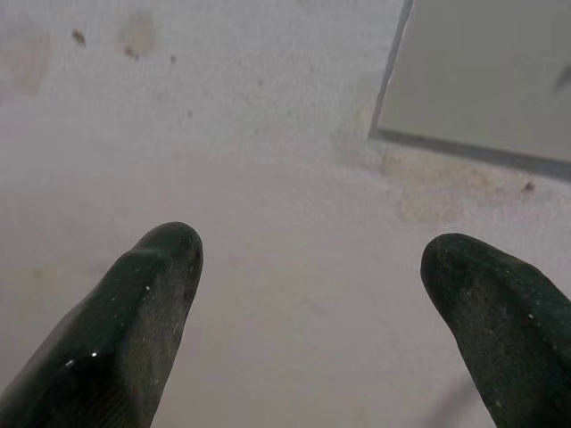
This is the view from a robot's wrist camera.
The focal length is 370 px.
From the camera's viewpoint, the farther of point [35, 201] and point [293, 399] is point [293, 399].
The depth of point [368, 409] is 34 cm.
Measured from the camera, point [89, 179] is 28 cm away.
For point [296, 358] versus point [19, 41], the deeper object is point [296, 358].
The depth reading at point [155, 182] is 27 cm.
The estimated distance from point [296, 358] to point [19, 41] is 32 cm.
